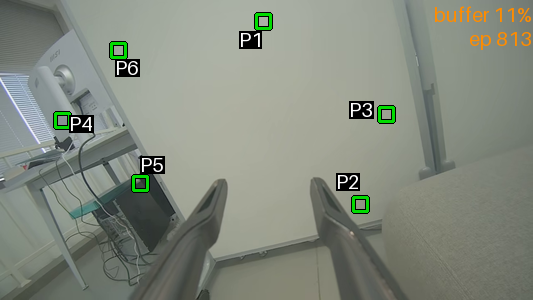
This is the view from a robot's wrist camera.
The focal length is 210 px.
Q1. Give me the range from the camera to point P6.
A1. roughly 69.1 centimetres

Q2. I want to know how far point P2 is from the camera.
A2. roughly 76.0 centimetres

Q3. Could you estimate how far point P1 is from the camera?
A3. roughly 61.9 centimetres

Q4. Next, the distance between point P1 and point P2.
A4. roughly 70.4 centimetres

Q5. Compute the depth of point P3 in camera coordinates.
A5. roughly 66.1 centimetres

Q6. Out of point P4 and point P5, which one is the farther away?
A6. point P5

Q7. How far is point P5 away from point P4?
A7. roughly 80.2 centimetres

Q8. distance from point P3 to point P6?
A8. roughly 92.2 centimetres

